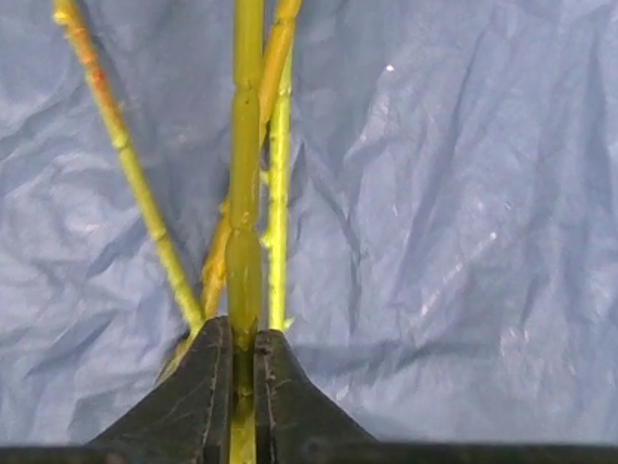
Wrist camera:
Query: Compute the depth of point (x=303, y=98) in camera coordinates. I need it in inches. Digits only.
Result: 7.0
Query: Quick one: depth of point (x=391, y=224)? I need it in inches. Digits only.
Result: 7.4
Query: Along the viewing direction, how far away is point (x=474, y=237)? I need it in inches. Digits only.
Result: 7.4
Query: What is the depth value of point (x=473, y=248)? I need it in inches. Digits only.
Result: 7.4
